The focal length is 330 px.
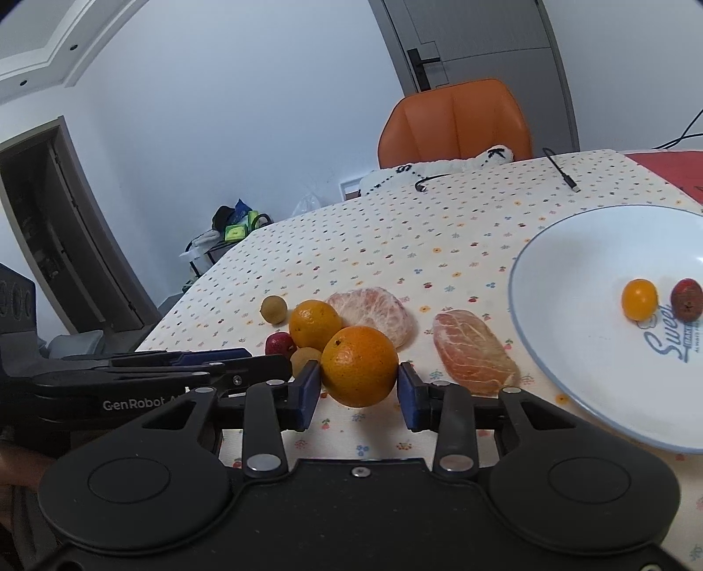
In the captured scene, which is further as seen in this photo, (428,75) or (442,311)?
(428,75)

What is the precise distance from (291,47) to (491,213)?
1.71 m

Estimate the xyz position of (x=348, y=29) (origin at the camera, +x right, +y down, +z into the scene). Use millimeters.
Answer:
(-68, -1352, 1306)

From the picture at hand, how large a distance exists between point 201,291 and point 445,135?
32.21 inches

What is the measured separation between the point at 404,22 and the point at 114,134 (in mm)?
2196

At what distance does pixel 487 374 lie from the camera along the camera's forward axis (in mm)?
157

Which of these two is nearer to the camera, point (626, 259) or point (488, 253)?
point (626, 259)

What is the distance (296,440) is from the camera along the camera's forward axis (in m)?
0.18

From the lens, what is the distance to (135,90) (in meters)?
1.58

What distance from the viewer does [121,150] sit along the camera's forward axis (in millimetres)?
1858

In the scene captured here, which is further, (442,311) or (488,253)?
(488,253)

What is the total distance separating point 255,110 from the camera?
162.9cm

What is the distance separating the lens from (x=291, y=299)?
1.088 ft

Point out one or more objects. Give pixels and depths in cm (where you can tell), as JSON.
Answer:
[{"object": "dark red berry-like fruit", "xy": [686, 299]}, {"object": "small orange kumquat", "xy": [639, 299], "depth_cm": 13.8}]

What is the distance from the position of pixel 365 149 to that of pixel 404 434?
174.2 centimetres

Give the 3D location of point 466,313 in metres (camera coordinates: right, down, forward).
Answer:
(0.069, 0.016, 0.206)

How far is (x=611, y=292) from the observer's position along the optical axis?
0.566 ft

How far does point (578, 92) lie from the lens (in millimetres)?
1142
